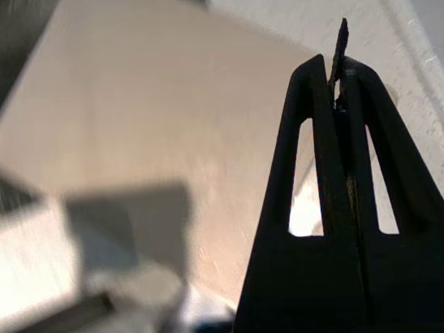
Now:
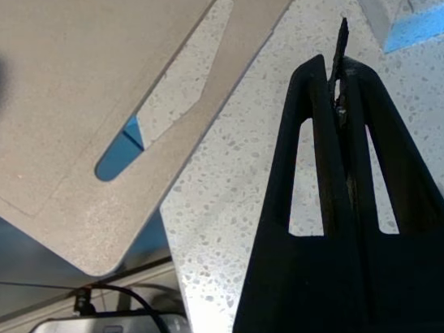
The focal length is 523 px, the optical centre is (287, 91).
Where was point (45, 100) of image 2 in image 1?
[222, 212]
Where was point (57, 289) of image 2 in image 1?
hidden
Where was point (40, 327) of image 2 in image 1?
hidden
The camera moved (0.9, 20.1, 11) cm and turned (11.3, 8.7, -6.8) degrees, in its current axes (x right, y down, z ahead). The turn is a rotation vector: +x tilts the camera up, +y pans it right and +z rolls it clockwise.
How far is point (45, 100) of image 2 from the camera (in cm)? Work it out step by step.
In image 1: (222, 212)
Lens distortion: small
With the camera's turn undone = (222, 212) rotated by (-11.3, -8.7, 6.8) degrees = (109, 319)
Shift in y = 319 - 100 = 219 px
Pixels from centre = 319 - 91 = 228 px
Depth = (focal length * move down - pixels from centre * move ahead) / shift = (523 * 20.1 - 228 * 11) / 219 = (10512.3 - 2508) / 219 = 8004.3 / 219 = 36.5 cm
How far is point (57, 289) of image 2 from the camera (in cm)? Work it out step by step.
In image 1: hidden, so can't triangulate
Estimated depth ≈ 93.5 cm
